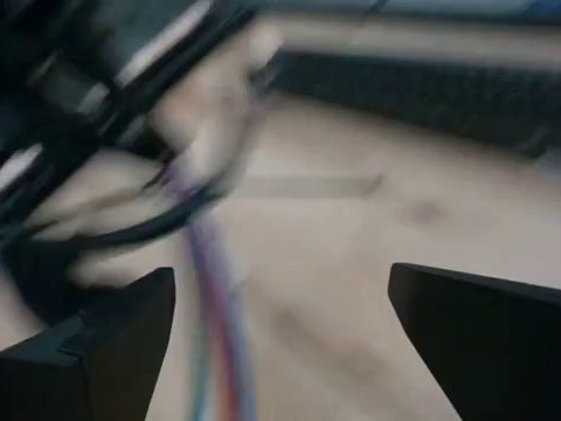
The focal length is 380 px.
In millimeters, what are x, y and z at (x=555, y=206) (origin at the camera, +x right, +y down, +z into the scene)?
(186, -3, 272)

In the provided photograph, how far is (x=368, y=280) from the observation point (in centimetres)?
27.9

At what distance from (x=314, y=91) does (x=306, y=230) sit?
0.172 m

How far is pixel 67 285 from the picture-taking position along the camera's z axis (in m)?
0.360

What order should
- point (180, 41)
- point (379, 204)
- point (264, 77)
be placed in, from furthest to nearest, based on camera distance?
1. point (180, 41)
2. point (264, 77)
3. point (379, 204)

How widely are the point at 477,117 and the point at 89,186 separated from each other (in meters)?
0.435

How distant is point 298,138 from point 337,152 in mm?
49

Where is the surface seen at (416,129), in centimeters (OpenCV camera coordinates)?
(12.2, -7.3, 35.3)

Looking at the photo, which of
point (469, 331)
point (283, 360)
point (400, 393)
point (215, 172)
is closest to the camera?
point (469, 331)

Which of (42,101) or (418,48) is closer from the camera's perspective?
(42,101)

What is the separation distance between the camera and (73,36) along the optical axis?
16.6cm

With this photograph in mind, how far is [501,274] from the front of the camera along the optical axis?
10.04 inches

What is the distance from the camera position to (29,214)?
1.538 ft

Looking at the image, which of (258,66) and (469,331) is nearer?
(469,331)

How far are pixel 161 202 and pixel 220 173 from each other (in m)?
0.072

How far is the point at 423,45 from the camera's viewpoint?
0.422 m

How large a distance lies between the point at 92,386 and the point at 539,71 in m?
0.410

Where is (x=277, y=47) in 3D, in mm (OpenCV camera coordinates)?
(-5, -221, 514)

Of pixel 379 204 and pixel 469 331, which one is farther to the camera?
pixel 379 204

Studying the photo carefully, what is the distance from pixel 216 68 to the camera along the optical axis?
1.780 ft

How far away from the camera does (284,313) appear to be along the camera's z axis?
0.926ft

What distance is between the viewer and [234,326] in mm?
288
